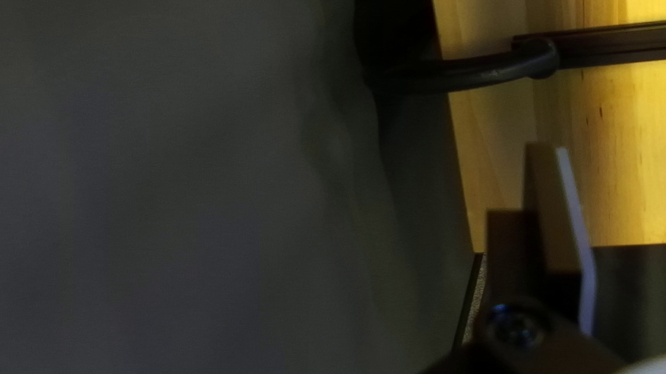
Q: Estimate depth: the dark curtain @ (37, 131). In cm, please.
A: 33.9 cm.
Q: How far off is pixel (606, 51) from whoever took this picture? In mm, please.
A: 478 mm.
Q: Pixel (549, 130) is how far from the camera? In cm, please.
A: 52.2 cm.
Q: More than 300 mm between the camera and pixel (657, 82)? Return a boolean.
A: True
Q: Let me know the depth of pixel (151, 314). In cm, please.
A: 39.2 cm.
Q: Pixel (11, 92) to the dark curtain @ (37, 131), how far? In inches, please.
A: 0.7 in.
